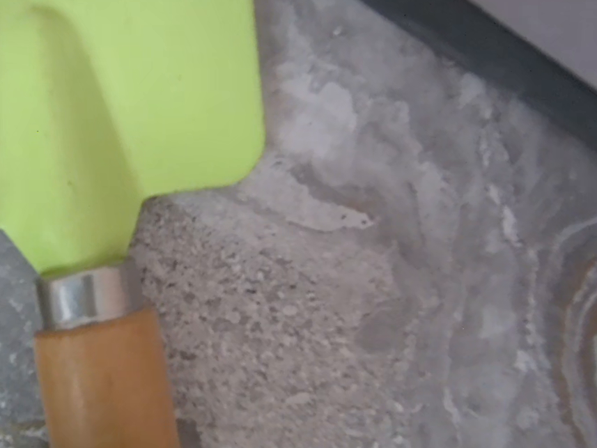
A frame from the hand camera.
the depth at the light green shovel located at column 14, row 49?
A) 3.7cm
B) 7.1cm
B
is the camera less than 30cm away from the spot at column 419, row 182
A) No
B) Yes
B
How far away does the spot at column 278, row 241 sit from the point where this was shot?
A) 5.6cm
B) 36.4cm
C) 19.5cm
D) 10.4cm
D
As seen in the photo, which lies farther from the camera: the spot at column 126, row 218 or the spot at column 332, row 336?
A) the spot at column 332, row 336
B) the spot at column 126, row 218
A
Give me the range from the camera to the spot at column 425, row 267.
A) 8.2cm
B) 3.7cm
C) 5.5cm
D) 12.2cm
D
